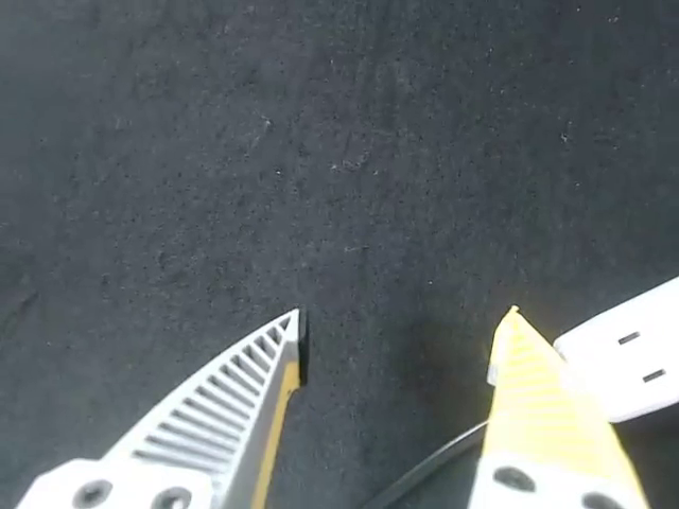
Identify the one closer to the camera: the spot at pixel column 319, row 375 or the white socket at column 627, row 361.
The nearer one is the white socket at column 627, row 361.
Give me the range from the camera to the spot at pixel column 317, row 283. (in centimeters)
It's about 18.2 centimeters away.
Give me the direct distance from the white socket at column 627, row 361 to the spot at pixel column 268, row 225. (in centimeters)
Best guess: 12.8 centimeters.
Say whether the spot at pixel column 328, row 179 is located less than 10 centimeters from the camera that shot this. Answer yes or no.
No.
